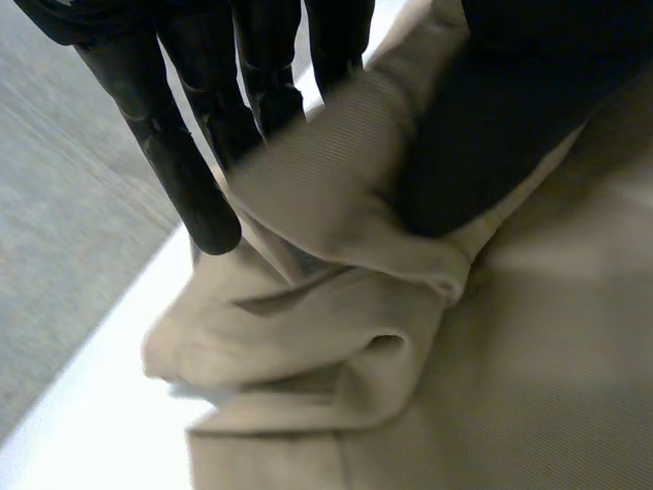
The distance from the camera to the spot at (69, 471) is 0.334m.
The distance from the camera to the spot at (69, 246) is 0.511m.
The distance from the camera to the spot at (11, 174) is 0.478m.
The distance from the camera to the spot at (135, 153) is 0.567m.
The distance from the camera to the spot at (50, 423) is 0.418m.
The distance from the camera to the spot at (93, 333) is 0.517m.
